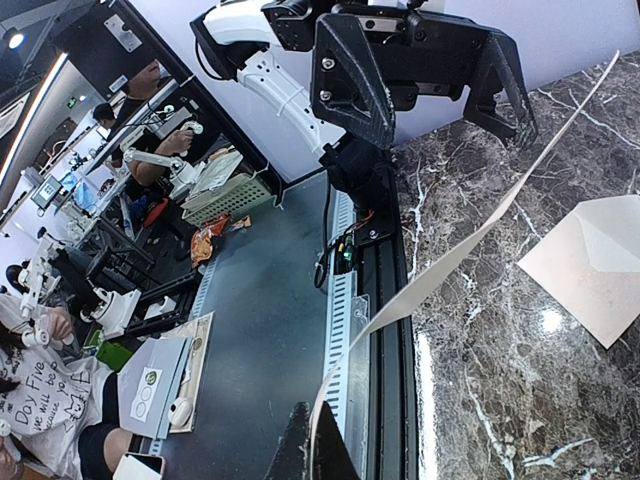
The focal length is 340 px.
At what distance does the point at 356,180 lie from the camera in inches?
20.90

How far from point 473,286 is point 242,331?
1.298 feet

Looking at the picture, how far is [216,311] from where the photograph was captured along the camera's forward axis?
68.1cm

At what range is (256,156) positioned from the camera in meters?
0.80

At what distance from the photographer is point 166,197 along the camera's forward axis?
9.177 ft

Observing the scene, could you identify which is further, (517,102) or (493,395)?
(493,395)

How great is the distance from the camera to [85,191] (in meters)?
3.03

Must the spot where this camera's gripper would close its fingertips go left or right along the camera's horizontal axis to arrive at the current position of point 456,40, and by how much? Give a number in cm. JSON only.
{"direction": "right", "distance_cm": 9.1}

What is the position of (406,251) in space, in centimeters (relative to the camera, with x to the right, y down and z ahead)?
(14.3, 1.6, 49.8)

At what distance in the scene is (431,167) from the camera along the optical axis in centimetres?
58.9

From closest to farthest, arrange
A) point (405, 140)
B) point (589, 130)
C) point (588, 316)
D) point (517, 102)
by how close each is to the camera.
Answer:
point (517, 102) → point (588, 316) → point (589, 130) → point (405, 140)

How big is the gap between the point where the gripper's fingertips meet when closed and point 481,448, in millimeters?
286

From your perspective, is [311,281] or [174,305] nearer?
[311,281]

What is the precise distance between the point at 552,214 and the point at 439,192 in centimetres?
19.6

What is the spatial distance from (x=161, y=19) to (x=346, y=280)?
641 millimetres

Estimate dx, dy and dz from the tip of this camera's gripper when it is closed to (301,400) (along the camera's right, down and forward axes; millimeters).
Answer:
(-13, 163, 334)

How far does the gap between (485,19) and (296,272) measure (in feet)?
2.00

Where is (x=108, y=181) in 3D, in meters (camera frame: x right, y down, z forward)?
(-2.351, -0.690, 3.478)

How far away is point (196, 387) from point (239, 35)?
566 millimetres

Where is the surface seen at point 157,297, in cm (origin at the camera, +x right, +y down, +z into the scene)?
(-41.1, 15.2, 85.2)

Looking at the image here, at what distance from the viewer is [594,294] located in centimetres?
28.3

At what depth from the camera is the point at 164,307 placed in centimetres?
79.1

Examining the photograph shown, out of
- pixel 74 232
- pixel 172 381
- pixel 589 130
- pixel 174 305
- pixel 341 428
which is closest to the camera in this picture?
pixel 341 428

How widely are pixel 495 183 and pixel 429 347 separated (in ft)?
0.91

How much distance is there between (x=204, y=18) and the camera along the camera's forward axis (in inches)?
16.01

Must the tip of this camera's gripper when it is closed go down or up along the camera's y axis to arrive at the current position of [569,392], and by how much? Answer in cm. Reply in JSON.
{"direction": "down", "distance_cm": 9.6}

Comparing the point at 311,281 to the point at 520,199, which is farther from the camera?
the point at 311,281
